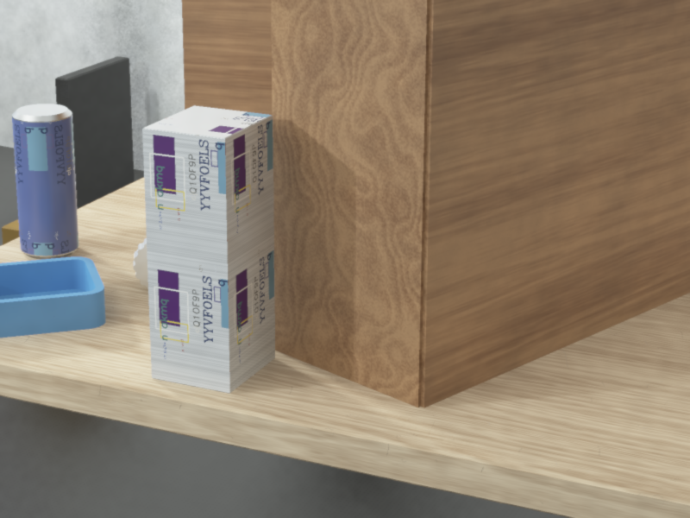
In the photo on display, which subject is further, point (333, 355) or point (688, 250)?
point (688, 250)

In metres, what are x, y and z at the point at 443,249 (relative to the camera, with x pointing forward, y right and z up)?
(1.137, 0.070, 0.006)

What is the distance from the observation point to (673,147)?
1319 mm

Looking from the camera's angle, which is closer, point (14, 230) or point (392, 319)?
point (392, 319)

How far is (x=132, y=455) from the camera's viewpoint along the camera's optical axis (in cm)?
295.7

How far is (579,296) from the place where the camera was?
4.175 feet

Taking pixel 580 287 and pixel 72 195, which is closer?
pixel 580 287

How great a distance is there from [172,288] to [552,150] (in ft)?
0.982

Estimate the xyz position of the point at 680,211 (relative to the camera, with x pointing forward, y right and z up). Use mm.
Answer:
(1351, 282, 40)

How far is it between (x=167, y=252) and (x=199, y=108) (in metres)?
0.114

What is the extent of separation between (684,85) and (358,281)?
13.21 inches

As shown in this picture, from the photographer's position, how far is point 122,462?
115.37 inches

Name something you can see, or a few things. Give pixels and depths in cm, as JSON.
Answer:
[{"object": "can", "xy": [46, 180], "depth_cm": 143.8}]

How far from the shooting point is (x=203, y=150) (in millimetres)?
1132

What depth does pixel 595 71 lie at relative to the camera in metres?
1.216

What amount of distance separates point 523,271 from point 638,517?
0.770 feet

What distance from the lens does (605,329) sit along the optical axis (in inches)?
51.62

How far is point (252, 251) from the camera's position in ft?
3.891
